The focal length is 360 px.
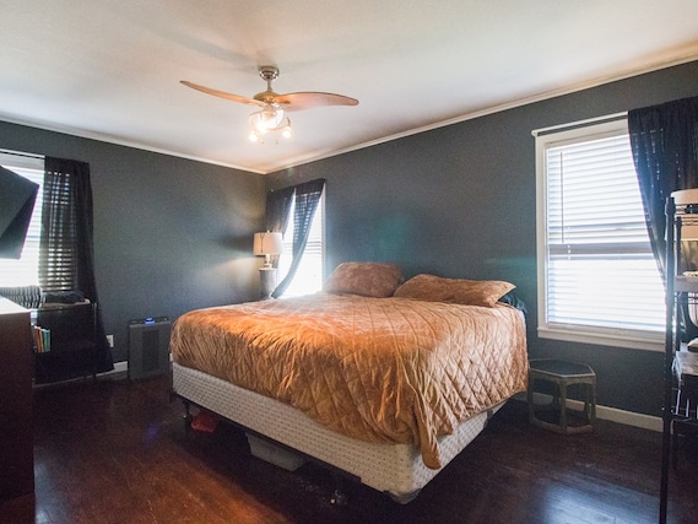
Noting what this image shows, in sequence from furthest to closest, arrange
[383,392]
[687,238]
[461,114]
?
[461,114]
[687,238]
[383,392]

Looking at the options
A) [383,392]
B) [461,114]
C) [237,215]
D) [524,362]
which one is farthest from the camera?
[237,215]

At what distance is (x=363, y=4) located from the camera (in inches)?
75.0

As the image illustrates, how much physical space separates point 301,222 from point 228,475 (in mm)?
3233

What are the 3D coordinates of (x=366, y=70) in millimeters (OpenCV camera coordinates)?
(121, -1355, 2583)

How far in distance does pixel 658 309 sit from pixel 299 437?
8.23 ft

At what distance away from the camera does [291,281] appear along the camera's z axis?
493 centimetres

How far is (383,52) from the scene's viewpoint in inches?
92.5

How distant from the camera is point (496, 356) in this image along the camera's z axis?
2259 mm

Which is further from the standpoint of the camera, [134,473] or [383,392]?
[134,473]

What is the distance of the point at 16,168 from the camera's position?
3.41 metres

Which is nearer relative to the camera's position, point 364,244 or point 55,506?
point 55,506

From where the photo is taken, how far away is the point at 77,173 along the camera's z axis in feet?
12.2

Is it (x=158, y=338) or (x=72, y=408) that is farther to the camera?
(x=158, y=338)

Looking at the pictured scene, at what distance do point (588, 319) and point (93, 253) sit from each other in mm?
4640

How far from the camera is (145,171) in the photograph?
13.9 feet

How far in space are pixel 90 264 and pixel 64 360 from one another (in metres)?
0.96

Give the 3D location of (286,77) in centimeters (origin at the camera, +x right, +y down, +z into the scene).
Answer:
(-46, -134, 266)

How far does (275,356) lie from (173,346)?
3.94ft

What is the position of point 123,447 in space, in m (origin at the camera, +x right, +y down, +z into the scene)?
(-1.45, 1.19, 2.34)

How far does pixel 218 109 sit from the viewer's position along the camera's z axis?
10.5ft

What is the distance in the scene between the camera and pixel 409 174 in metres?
3.84

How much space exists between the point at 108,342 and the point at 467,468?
366cm
